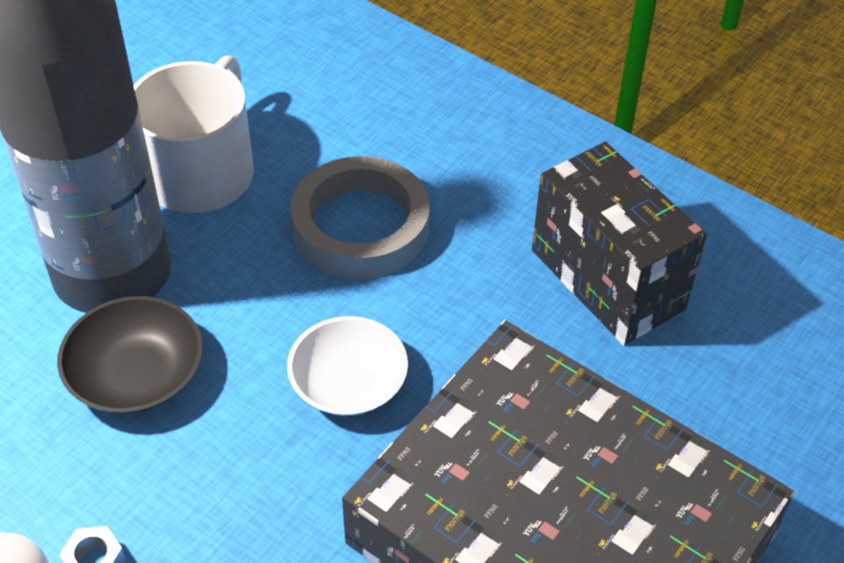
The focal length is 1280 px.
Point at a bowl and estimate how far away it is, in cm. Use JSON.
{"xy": [129, 354], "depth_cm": 88.8}
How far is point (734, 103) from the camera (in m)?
2.007
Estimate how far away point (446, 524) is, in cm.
74.6
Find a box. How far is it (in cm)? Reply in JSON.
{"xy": [616, 242], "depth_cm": 85.3}
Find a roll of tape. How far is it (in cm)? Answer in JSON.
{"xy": [365, 253], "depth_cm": 92.3}
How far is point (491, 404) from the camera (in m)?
0.800
